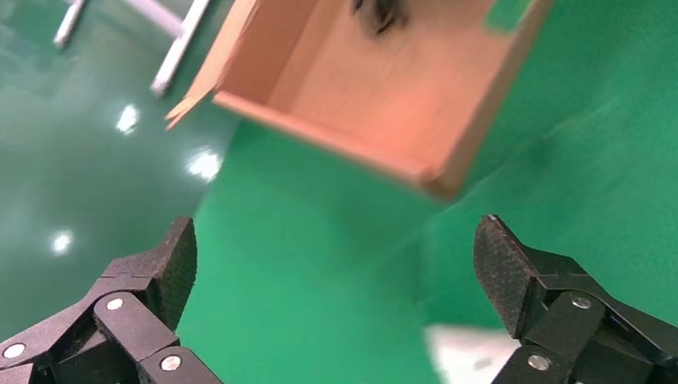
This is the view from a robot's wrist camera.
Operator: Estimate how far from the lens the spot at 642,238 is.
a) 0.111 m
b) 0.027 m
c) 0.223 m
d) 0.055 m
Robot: c) 0.223 m
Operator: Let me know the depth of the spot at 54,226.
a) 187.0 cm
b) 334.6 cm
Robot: a) 187.0 cm
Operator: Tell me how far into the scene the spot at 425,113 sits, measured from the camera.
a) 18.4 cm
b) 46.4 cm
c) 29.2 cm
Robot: c) 29.2 cm
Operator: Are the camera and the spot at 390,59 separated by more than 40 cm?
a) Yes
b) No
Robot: b) No
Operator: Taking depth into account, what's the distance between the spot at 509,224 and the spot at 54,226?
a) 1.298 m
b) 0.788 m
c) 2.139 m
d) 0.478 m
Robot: c) 2.139 m
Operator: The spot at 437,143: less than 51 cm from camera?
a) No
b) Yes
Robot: b) Yes
